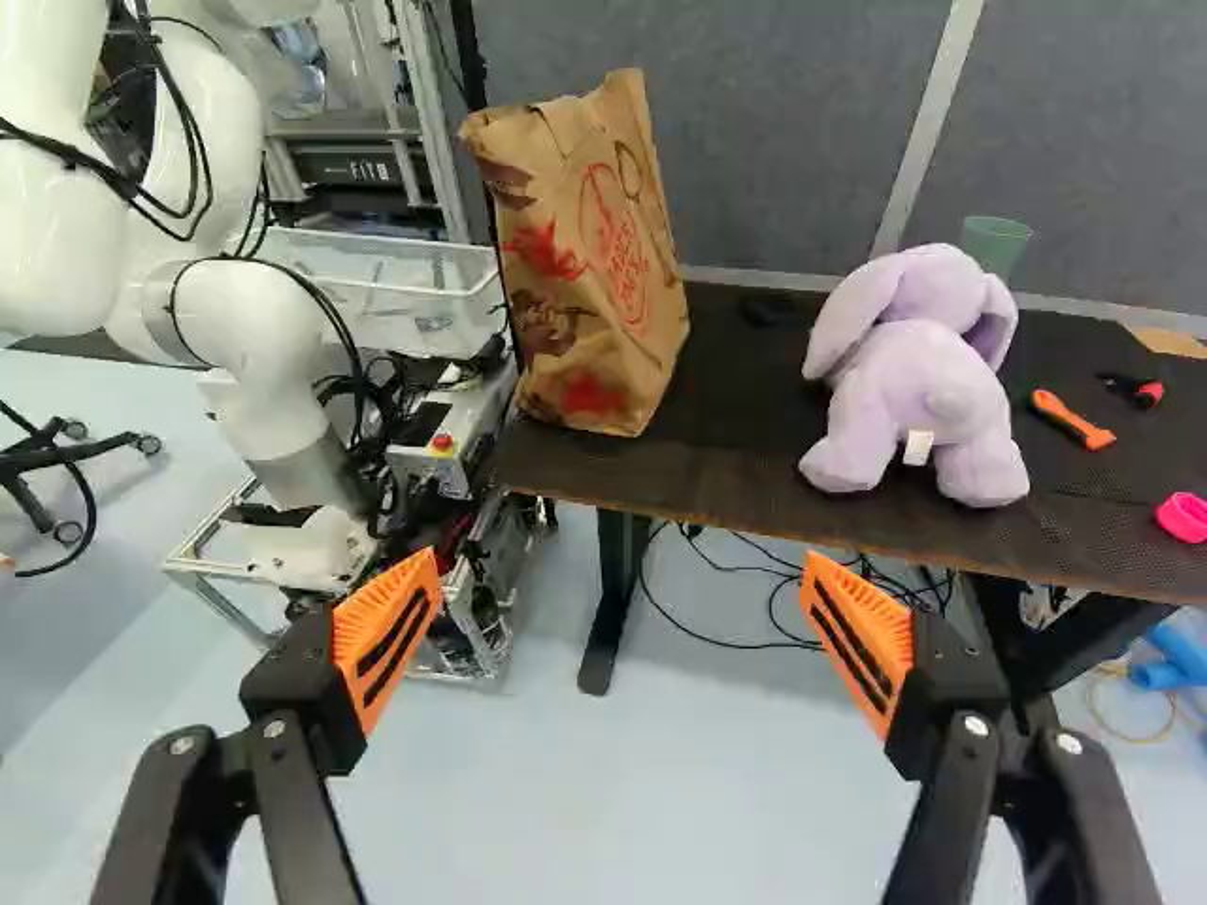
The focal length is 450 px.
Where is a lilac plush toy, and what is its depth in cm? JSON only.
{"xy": [911, 338], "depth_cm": 46.2}
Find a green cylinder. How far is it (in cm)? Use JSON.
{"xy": [994, 240], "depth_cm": 63.2}
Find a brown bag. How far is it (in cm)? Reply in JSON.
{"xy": [568, 164], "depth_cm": 39.8}
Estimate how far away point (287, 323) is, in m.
0.437
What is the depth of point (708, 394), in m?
0.632
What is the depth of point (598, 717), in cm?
90.3
